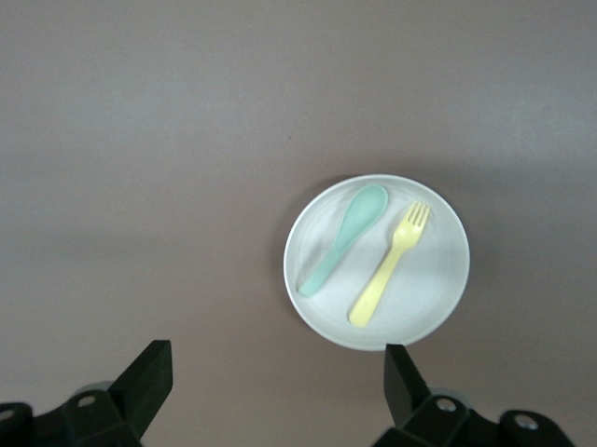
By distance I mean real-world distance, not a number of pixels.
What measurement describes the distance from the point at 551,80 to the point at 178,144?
0.393 meters

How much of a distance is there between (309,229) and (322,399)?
22.2 cm

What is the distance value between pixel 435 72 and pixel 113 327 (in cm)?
46.9

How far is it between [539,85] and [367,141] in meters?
0.183

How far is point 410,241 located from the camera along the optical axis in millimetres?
390

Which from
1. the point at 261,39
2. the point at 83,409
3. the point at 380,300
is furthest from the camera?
the point at 380,300

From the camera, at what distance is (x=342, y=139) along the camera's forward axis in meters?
0.385

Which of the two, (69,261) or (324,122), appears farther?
(69,261)

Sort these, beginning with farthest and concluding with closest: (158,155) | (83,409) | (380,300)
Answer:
(380,300)
(158,155)
(83,409)

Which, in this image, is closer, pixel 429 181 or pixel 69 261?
pixel 429 181

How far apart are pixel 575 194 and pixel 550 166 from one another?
0.141 feet

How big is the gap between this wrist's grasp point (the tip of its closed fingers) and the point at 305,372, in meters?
0.309

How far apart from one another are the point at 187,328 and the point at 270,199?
19.0 centimetres

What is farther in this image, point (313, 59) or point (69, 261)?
point (69, 261)

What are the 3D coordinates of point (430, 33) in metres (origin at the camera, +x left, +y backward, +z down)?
(-0.129, -0.358, -0.194)

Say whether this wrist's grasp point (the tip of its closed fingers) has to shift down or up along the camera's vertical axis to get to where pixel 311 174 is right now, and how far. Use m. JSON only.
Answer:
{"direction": "up", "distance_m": 0.120}

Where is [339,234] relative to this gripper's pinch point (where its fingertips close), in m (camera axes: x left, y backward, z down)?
(-0.051, -0.230, -0.055)

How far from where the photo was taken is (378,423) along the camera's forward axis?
0.462m

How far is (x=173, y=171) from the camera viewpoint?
0.396 metres

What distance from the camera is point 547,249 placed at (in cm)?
40.5

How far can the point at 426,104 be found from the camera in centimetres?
37.4

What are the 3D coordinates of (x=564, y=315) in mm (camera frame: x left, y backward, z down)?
(-310, -422, 103)

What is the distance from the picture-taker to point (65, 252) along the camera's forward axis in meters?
0.421

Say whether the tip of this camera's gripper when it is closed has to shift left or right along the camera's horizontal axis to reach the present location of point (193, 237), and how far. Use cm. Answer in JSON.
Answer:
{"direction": "left", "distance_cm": 11.3}

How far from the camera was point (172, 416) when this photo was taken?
0.468m

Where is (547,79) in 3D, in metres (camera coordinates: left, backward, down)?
(-0.250, -0.365, -0.151)

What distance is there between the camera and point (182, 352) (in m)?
0.446
